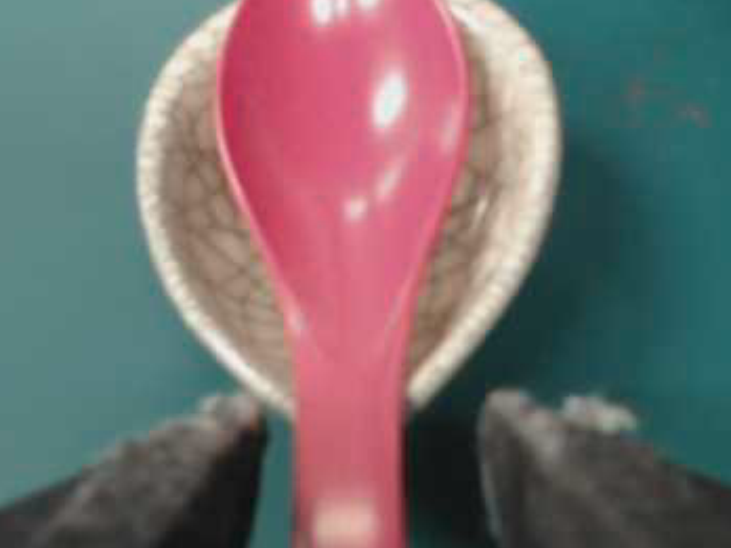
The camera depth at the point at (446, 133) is twenty-three centimetres.
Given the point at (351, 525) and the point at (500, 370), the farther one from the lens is the point at (500, 370).
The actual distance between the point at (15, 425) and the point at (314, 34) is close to eight centimetres.
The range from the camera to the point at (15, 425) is twenty-two centimetres.
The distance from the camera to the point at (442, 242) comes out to twenty-two centimetres.
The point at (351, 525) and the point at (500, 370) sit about five centimetres from each other.
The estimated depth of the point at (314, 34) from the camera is twenty-four centimetres.
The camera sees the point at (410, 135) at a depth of twenty-three centimetres.
